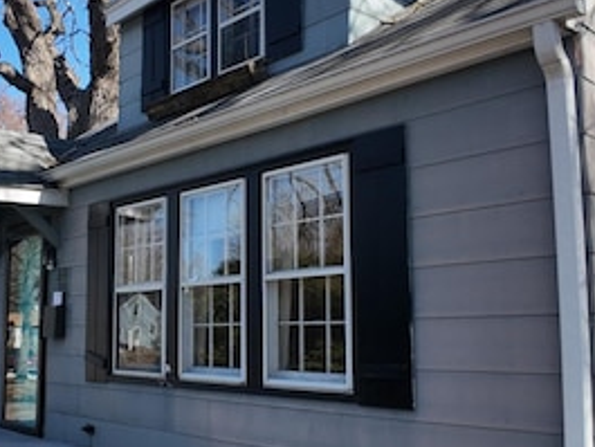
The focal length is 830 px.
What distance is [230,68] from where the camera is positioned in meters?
7.20

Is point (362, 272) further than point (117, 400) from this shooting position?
No

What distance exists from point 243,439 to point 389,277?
1.75m

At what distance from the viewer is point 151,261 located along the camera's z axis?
6963mm

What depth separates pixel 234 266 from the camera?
20.0ft

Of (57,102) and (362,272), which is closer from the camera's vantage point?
(362,272)

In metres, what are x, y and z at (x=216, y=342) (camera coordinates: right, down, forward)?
(-0.63, 0.91, 6.28)

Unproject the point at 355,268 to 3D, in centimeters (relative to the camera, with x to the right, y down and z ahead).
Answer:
(34, 27, 505)

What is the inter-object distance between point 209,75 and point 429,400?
3.96 meters

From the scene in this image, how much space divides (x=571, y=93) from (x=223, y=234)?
9.38 ft

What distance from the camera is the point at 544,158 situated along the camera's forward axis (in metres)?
4.32

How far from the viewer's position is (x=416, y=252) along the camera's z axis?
4777 millimetres

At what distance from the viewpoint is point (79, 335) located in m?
7.57

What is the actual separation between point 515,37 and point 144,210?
3742 mm

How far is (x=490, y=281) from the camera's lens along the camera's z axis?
14.6 feet

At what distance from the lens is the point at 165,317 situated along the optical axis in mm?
6652

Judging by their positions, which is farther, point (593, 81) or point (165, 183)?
point (165, 183)

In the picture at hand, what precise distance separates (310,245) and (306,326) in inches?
21.5

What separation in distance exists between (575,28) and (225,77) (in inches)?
131

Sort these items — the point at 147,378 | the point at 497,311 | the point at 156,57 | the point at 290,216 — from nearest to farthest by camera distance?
1. the point at 497,311
2. the point at 290,216
3. the point at 147,378
4. the point at 156,57

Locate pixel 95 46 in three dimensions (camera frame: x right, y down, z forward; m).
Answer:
(-3.76, -3.29, 15.11)

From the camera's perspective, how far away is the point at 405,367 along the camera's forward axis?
4712 millimetres

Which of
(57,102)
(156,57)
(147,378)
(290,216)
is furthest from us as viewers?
(57,102)
